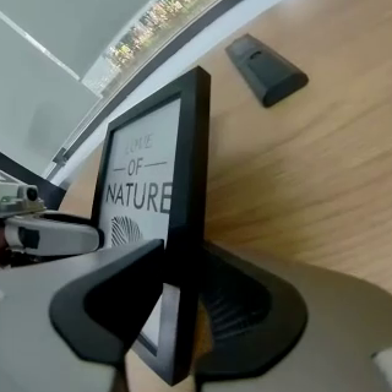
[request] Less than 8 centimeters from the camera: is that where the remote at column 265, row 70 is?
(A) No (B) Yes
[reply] A
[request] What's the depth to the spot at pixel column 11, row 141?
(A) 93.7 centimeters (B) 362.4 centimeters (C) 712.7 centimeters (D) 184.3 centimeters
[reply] A
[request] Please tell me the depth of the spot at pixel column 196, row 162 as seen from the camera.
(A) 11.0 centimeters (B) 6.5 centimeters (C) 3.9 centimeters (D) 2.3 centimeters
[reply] A
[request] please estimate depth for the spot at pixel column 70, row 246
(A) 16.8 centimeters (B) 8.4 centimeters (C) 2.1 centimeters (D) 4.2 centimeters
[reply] A
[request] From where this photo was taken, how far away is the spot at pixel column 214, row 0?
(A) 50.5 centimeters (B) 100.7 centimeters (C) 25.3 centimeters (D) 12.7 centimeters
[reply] A
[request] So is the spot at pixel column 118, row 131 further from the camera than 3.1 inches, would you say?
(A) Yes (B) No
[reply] A
